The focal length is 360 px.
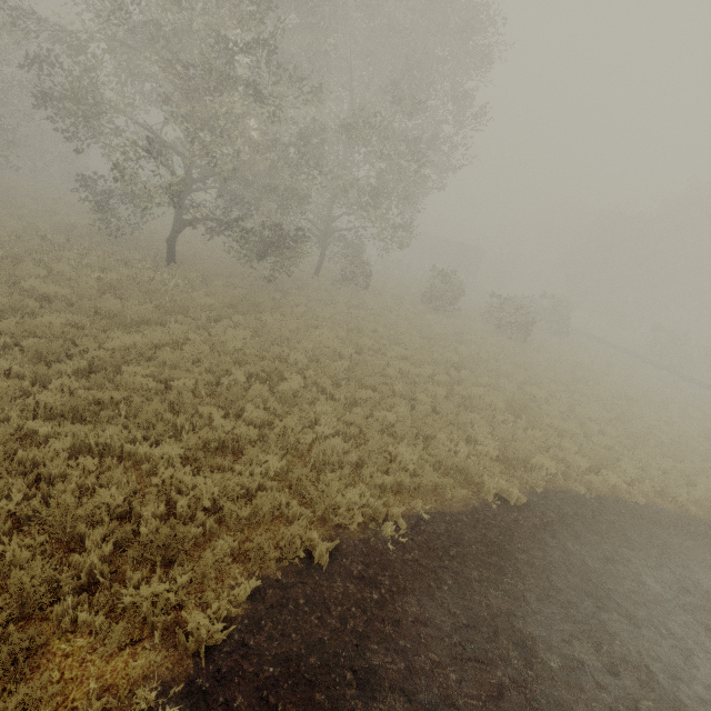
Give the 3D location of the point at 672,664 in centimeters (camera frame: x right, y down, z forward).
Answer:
(497, 485, 557)

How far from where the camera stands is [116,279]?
12.8 meters

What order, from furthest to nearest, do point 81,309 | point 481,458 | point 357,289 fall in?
point 357,289
point 81,309
point 481,458

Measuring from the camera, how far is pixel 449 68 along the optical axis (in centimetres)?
1848

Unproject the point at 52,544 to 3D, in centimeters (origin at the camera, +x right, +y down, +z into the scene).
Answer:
(-397, 248, 466)

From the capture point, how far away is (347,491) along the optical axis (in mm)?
6582

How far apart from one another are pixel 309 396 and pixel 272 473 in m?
3.22

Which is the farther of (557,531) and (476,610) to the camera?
(557,531)

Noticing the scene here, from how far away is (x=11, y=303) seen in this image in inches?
361

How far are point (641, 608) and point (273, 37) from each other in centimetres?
1612

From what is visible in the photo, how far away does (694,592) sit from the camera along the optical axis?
7.16 metres

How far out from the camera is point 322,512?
6.19 metres

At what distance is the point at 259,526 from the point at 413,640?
9.05 ft

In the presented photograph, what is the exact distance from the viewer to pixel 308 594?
4.98 metres

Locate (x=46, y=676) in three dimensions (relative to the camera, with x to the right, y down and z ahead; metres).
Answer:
(-2.80, 2.91, 3.22)

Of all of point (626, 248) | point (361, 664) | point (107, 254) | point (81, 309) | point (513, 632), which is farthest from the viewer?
point (626, 248)

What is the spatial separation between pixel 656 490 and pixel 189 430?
12.6 metres

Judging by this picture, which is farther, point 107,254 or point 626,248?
point 626,248

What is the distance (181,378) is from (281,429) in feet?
9.65

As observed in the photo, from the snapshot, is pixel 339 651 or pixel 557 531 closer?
pixel 339 651

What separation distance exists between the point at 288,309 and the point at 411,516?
10.5 metres
